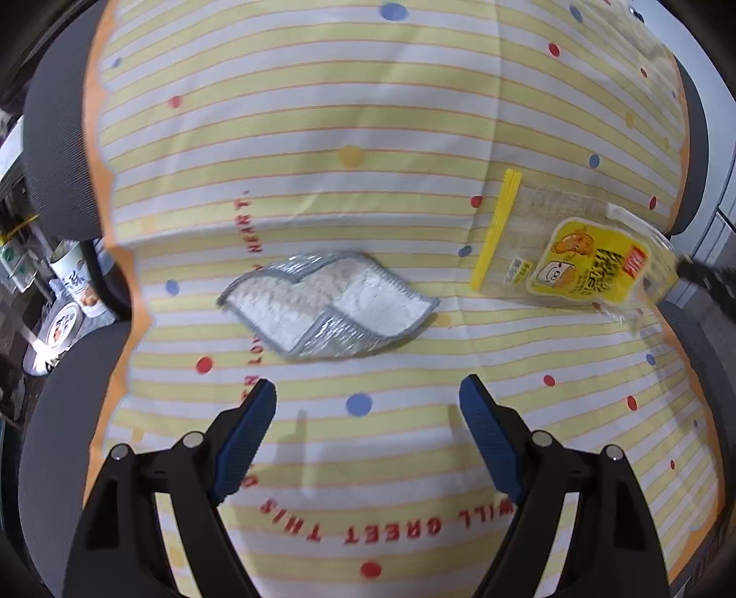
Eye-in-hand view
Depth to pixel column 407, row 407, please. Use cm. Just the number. 15.3
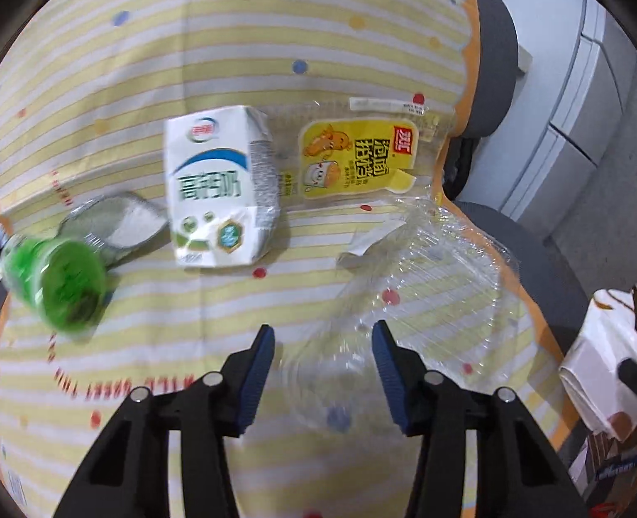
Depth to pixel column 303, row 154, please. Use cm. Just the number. 20.2
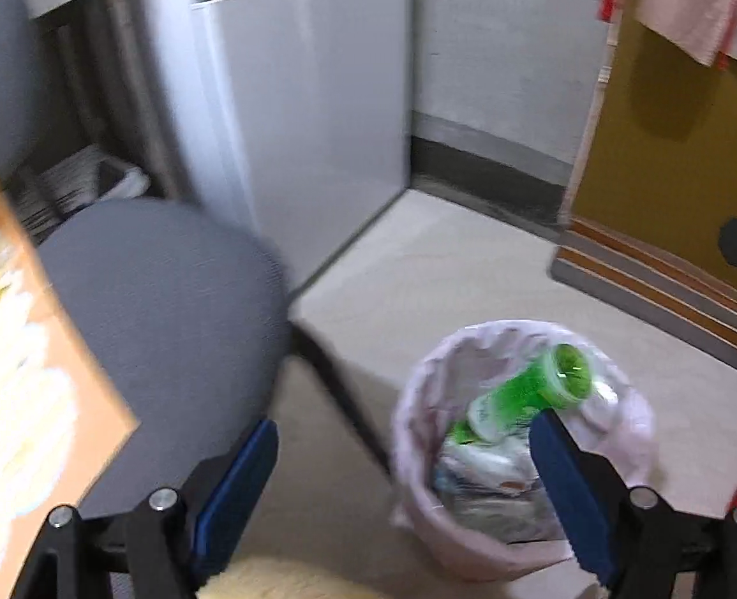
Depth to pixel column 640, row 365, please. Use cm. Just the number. 66.3
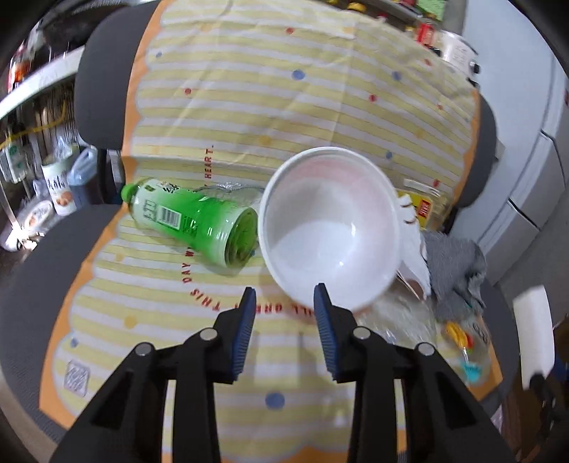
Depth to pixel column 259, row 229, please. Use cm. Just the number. 16.2
